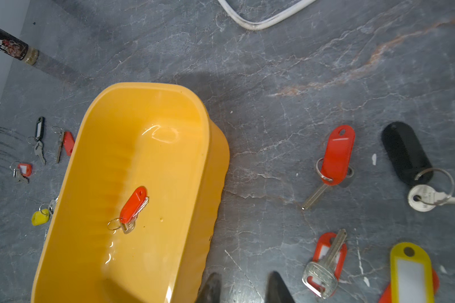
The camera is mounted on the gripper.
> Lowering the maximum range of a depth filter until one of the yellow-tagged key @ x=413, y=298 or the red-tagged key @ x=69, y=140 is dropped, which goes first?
The red-tagged key.
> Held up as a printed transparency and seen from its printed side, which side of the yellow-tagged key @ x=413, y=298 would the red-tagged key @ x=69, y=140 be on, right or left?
Left.
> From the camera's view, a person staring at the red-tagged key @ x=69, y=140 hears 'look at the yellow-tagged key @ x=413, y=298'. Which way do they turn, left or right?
Right.
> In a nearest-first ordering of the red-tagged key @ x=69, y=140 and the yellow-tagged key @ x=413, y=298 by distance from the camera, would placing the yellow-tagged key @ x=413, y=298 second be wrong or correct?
Wrong.
